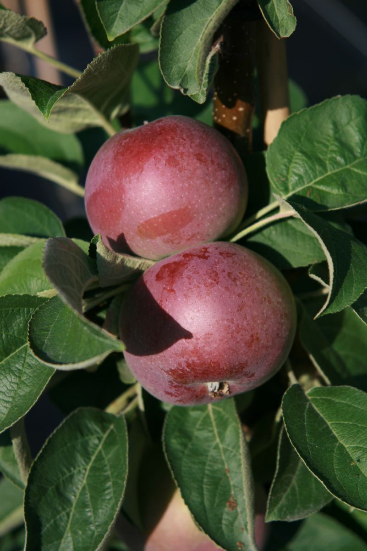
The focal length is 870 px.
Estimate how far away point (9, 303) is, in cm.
37.6
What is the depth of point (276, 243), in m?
0.410
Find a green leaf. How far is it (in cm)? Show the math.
Position in the image: (68, 337)
Edges: (30, 324), (121, 351)
Size in pixels = √((121 − 30)² + (351 − 324)²) = 95 px
Real size ≈ 3.7 cm
Depth = focal length × real size / size in pixels = 870 × 3.7 / 95 = 33.9 cm
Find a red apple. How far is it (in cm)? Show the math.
Position in the image: (207, 324)
Edges: (126, 357), (289, 289)
Size in pixels = √((289 − 126)² + (357 − 289)²) = 177 px
Real size ≈ 7.5 cm
Depth = focal length × real size / size in pixels = 870 × 7.5 / 177 = 36.9 cm
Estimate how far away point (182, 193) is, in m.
0.374
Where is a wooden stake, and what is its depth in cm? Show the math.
Position in the image: (271, 80)
Edges: (262, 19), (270, 143)
Size in pixels = √((270 − 262)² + (143 − 19)²) = 124 px
Real size ≈ 6.0 cm
Depth = focal length × real size / size in pixels = 870 × 6.0 / 124 = 42.1 cm
